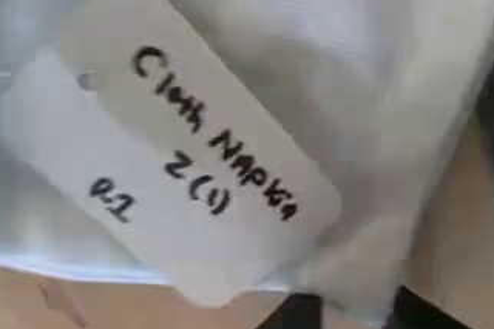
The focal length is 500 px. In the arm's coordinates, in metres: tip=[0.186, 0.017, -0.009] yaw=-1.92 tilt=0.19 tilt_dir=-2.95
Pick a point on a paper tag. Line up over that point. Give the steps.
Paper tag: at (172, 147)
Spot straight below the gripper: (356, 306)
Offset right in the picture: about -0.034 m
Offset up in the picture: about 0.039 m
Picture right, in the arm's axes = (cos(yaw), sin(yaw)) = (cos(-1.92), sin(-1.92)) = (-0.342, -0.940)
Picture up, in the arm's axes = (-sin(yaw), cos(yaw)) = (0.940, -0.342)
Move = offset right * picture right + offset up * picture up = -0.034 * (-0.342, -0.940) + 0.039 * (0.940, -0.342) = (0.048, 0.019) m
New position = tip + move = (0.186, 0.017) + (0.048, 0.019) = (0.234, 0.036) m
Distance to move = sqrt(0.048^2 + 0.019^2) = 0.052 m
Already lined up (within 0.02 m)? 0.052 >= 0.02, so no
